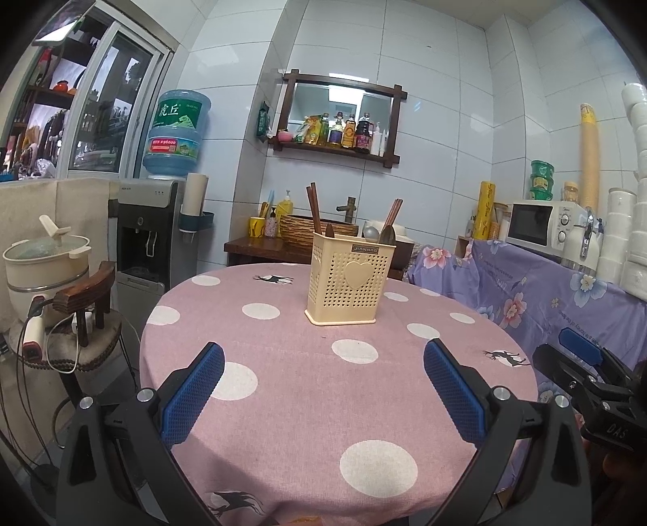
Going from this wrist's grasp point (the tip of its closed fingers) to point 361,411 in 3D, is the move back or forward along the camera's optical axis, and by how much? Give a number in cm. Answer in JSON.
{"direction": "forward", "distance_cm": 10.8}

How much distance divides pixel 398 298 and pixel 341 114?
1154 mm

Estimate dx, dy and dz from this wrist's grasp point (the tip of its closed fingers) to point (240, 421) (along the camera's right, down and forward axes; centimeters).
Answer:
(-8.0, 10.9, 6.6)

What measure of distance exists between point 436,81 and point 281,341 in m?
1.823

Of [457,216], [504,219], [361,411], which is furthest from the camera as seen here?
[457,216]

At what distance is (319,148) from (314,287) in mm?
1119

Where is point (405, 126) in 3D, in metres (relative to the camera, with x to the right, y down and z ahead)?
(0.509, -0.906, 1.300)

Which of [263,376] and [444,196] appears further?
[444,196]

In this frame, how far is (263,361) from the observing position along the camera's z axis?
0.303 meters

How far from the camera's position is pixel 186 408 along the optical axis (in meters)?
0.068

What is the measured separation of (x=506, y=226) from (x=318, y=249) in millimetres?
1231

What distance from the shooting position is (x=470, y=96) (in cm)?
119.9

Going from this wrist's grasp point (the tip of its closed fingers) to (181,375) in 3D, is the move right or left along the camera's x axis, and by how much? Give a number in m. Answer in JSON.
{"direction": "left", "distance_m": 0.053}

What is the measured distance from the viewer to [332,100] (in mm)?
1278

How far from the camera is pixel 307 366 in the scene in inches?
12.18

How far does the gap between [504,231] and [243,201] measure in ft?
4.646

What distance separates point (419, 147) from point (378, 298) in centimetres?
129.5

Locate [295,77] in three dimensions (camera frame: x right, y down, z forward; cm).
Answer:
(-18.1, -121.6, 119.9)

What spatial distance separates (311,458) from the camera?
0.170m

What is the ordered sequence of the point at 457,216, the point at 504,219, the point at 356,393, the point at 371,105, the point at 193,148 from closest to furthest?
1. the point at 356,393
2. the point at 193,148
3. the point at 504,219
4. the point at 371,105
5. the point at 457,216

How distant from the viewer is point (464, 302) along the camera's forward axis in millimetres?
959

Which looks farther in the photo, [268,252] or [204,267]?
[204,267]

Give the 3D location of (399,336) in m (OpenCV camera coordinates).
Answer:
(0.139, 0.119, 0.434)

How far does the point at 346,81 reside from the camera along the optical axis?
1187 millimetres

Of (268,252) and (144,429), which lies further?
(268,252)

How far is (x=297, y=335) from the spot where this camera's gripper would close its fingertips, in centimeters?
26.9

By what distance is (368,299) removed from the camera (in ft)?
1.496
